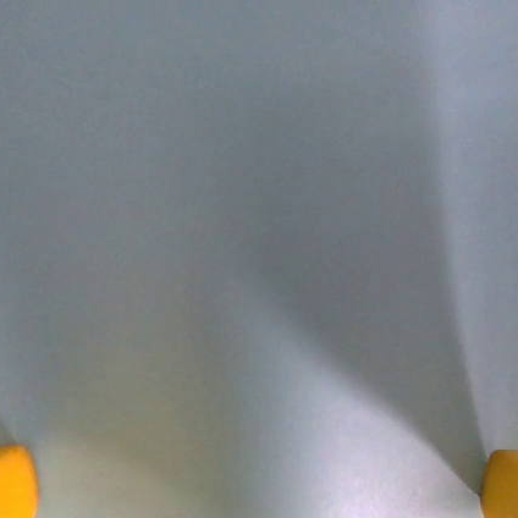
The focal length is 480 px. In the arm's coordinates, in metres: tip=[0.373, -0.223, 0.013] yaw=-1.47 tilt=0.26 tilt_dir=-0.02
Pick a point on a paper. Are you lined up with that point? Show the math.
Paper: at (263, 183)
Spot straight below the gripper: (258, 472)
Offset right in the image ~ 0.001 m
Offset up in the image ~ 0.055 m
Image right, in the arm's axes = (cos(yaw), sin(yaw)) = (cos(-1.47), sin(-1.47)) = (0.101, -0.995)
Image up, in the arm's axes = (-sin(yaw), cos(yaw)) = (0.995, 0.101)
Move = offset right * image right + offset up * image up = 0.001 * (0.101, -0.995) + 0.055 * (0.995, 0.101) = (0.055, 0.005) m
New position = tip + move = (0.373, -0.223) + (0.055, 0.005) = (0.428, -0.218) m
Length of the move = sqrt(0.055**2 + 0.005**2) = 0.055 m
Lined up (within 0.02 m)? 0.055 >= 0.02, so no
